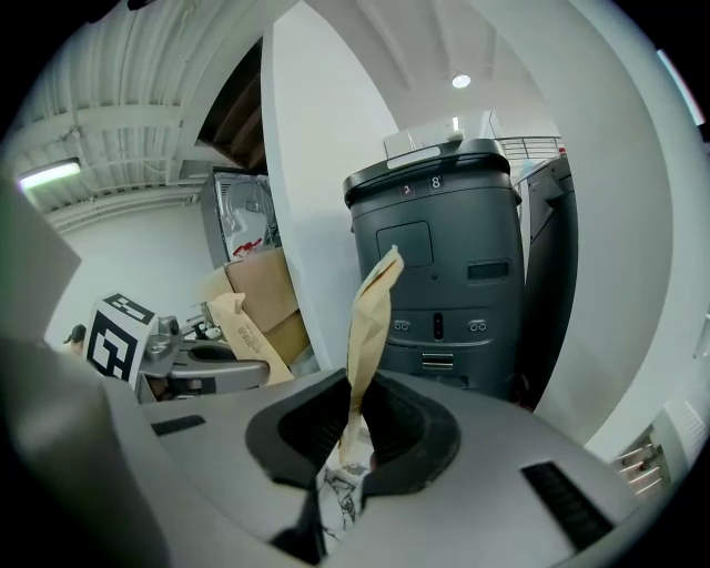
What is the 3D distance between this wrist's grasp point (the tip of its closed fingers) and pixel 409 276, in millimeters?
409

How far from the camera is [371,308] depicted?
86mm

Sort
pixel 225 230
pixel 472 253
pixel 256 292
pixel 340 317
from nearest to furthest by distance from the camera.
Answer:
pixel 472 253 < pixel 256 292 < pixel 340 317 < pixel 225 230

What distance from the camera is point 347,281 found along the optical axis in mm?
784

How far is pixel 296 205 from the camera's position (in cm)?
54.4

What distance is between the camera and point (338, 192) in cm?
74.5

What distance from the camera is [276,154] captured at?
1.591ft

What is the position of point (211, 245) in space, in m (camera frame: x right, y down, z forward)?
(-1.300, -0.345, 1.184)

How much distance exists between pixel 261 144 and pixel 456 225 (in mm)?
2150

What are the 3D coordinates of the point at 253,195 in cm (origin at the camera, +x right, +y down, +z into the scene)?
(-88.2, -75.0, 118.1)

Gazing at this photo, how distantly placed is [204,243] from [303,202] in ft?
10.27

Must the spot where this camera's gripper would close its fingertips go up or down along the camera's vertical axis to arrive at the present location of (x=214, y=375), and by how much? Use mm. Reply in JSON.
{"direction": "down", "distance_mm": 34}

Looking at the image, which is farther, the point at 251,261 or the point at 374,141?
the point at 374,141

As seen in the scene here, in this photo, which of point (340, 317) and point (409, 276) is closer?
point (409, 276)

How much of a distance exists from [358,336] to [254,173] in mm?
1746

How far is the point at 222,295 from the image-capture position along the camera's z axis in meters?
0.16

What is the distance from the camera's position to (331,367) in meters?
0.68

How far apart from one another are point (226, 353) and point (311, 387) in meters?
0.17

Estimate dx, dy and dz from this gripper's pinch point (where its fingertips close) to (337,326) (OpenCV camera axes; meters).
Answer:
(-0.081, 0.129, 0.603)

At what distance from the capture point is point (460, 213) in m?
0.37

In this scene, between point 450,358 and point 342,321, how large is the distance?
18.13 inches

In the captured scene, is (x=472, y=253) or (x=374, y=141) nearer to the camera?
(x=472, y=253)

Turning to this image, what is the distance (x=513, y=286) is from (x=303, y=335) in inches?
31.09

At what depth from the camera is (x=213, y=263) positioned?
1.26m

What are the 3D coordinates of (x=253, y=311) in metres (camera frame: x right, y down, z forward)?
(-0.353, 0.089, 0.508)

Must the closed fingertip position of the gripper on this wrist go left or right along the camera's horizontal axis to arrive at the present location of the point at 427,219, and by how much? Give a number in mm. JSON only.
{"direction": "right", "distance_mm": 191}

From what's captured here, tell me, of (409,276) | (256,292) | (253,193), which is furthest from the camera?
(253,193)
